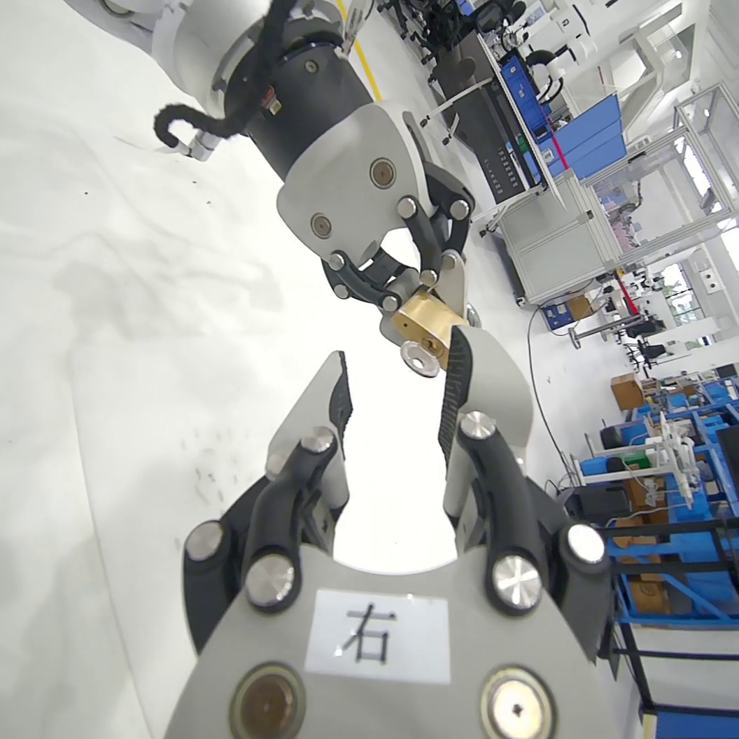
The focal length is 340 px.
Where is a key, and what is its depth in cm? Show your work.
Location: (420, 357)
Opposite edges: (402, 345), (437, 373)
Apparent span = sqrt((437 - 402)**2 + (373 - 345)**2) = 45 px
Real span ~ 2.3 cm
Distance from the camera = focal length * real span / apparent span = 340 * 2.3 / 45 = 17.4 cm
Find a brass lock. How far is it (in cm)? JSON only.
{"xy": [425, 321], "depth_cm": 16.2}
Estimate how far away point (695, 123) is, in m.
2.609
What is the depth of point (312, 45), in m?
0.132
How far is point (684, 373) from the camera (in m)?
5.558
